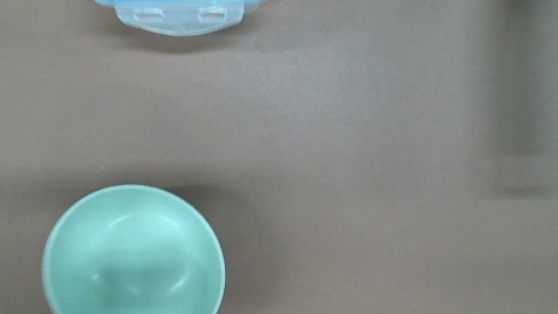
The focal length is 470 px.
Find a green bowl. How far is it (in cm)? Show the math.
Location: (131, 259)
Edges: (42, 273), (224, 273)
Apparent size = 224 − 42 = 182 px
Real size ≈ 13.8 cm
Distance from the camera = focal length × real size / apparent size = 470 × 13.8 / 182 = 35.6 cm
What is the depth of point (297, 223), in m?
0.385
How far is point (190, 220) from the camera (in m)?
0.368
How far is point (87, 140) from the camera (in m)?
0.380
